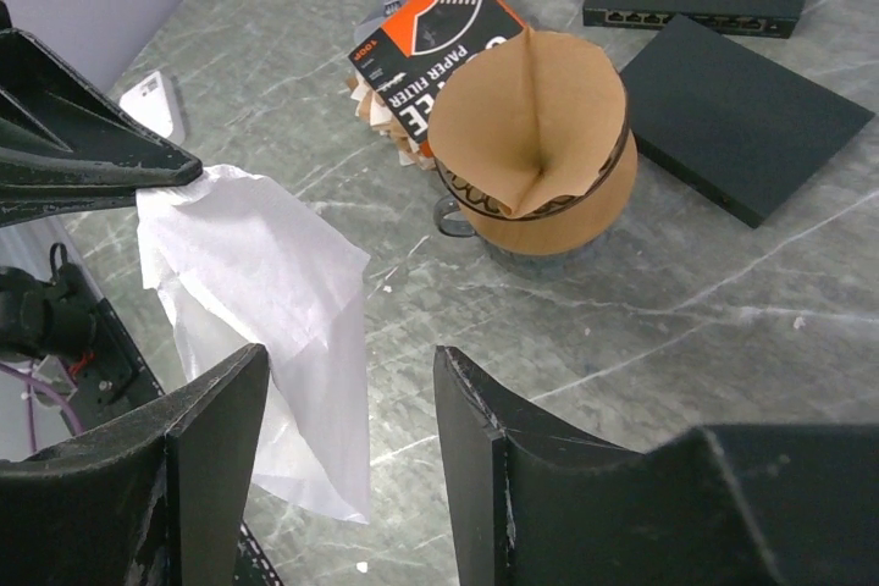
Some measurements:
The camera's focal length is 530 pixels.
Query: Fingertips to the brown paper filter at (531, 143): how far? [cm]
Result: 26 centimetres.
